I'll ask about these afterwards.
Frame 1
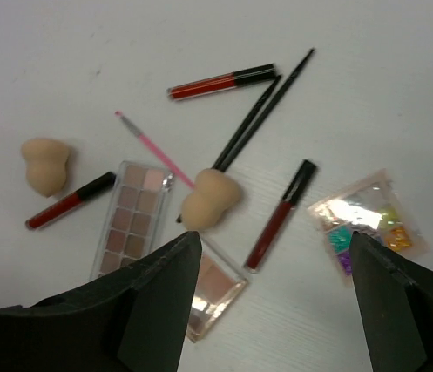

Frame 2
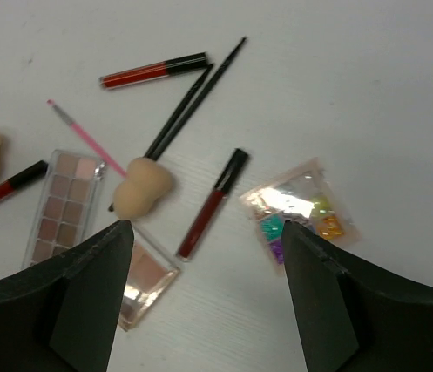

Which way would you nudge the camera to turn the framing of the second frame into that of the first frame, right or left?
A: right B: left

B: left

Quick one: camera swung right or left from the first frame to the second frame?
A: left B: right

B: right

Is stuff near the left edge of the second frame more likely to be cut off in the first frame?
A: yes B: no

B: no

